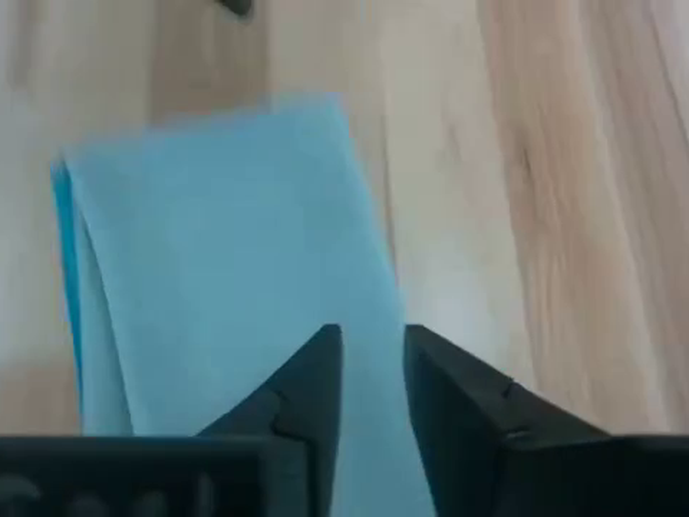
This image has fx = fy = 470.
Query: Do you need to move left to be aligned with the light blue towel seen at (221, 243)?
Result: Yes
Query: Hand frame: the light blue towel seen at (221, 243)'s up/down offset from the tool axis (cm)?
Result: 0.5 cm up
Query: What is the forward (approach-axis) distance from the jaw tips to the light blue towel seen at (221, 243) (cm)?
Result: 5.7 cm
